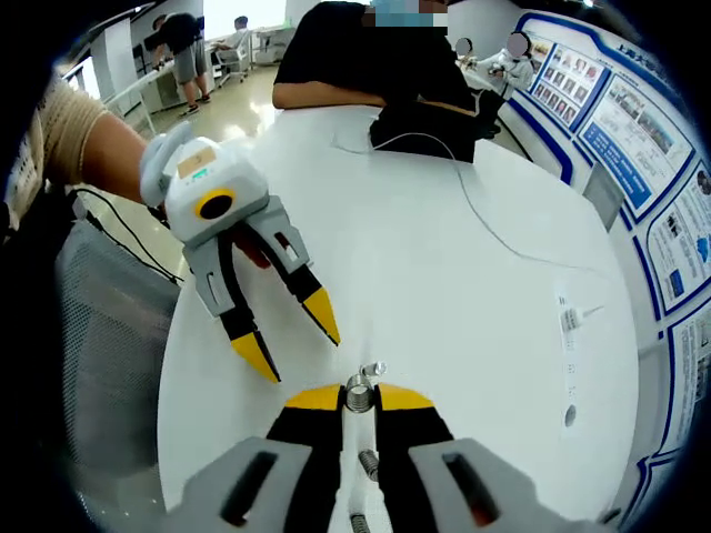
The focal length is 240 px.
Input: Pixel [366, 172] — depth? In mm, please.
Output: 357 millimetres.
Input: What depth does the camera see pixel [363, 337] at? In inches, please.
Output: About 9.5 inches from the camera.
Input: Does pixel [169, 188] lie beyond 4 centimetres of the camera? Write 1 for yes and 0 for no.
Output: 1
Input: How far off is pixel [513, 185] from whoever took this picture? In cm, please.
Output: I'd estimate 43.2 centimetres.
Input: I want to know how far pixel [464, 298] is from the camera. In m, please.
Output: 0.280 metres from the camera.
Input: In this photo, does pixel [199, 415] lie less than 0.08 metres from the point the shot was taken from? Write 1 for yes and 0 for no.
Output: 0
